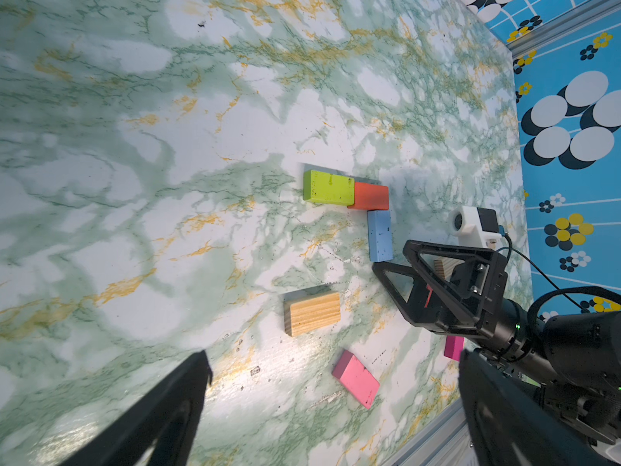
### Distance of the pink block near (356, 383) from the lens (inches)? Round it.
12 in

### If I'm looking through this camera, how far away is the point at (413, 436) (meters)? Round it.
0.37 m

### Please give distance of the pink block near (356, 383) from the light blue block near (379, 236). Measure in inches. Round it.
6 in

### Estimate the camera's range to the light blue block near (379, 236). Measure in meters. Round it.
0.32 m

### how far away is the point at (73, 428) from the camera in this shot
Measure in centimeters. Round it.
19 cm

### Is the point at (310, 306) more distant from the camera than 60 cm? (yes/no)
no

